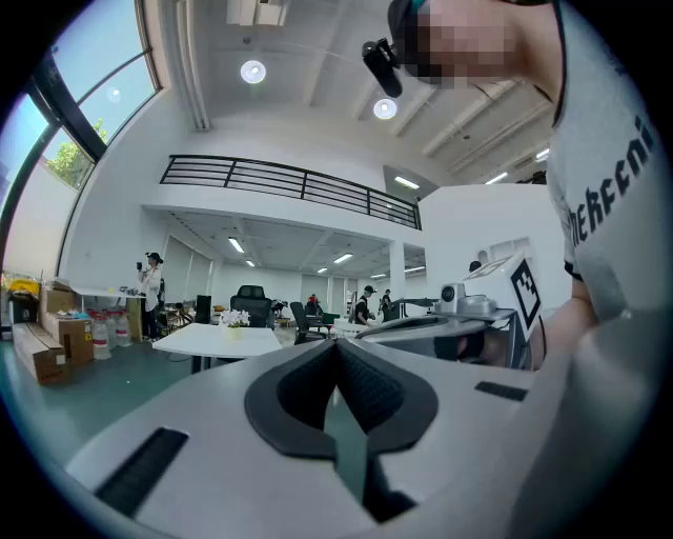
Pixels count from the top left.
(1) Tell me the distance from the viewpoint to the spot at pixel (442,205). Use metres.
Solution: 3.103 metres from the camera.
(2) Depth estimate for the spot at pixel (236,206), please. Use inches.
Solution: Looks like 89.7 inches.
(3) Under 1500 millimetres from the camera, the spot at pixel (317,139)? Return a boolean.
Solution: False
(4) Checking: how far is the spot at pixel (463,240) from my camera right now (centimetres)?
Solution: Roughly 254.2 centimetres from the viewpoint.
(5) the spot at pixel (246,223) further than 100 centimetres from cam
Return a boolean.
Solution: True
